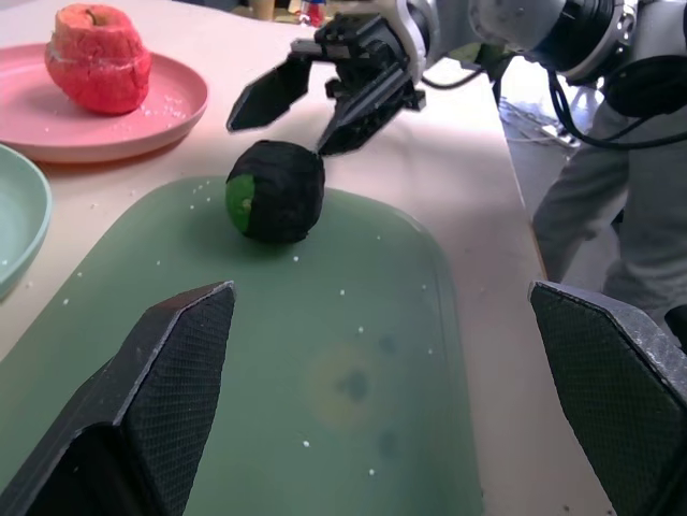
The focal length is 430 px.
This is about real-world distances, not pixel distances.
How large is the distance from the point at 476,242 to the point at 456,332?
9.1cm

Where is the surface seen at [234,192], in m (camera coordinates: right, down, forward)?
(-0.060, -0.036, 0.232)

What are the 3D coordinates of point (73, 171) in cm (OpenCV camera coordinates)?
(-18.9, -6.2, 29.3)

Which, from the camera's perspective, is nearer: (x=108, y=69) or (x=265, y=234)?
(x=265, y=234)

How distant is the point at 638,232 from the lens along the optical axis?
2.739 ft

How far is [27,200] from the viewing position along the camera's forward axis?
0.811ft

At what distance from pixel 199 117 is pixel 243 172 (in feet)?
0.475

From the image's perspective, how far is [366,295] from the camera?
24.3 centimetres

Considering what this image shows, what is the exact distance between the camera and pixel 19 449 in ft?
0.518

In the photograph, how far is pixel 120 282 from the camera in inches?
8.78

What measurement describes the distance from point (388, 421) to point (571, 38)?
0.946 ft

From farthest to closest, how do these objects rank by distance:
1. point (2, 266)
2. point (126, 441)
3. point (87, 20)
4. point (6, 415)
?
point (87, 20)
point (2, 266)
point (6, 415)
point (126, 441)

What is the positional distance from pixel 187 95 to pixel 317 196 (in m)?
0.222

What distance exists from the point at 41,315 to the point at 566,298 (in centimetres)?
22.5

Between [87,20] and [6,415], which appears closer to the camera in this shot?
[6,415]

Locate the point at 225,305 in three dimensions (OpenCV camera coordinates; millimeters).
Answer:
(-26, 10, 94)

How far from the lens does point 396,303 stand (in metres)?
0.242

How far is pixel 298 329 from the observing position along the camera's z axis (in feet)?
0.716

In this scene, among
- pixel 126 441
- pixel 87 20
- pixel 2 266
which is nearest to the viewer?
pixel 126 441

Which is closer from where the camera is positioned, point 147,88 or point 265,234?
point 265,234

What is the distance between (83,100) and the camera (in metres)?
0.325

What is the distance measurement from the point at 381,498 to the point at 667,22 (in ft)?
1.156

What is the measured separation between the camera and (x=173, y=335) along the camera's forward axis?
0.228ft
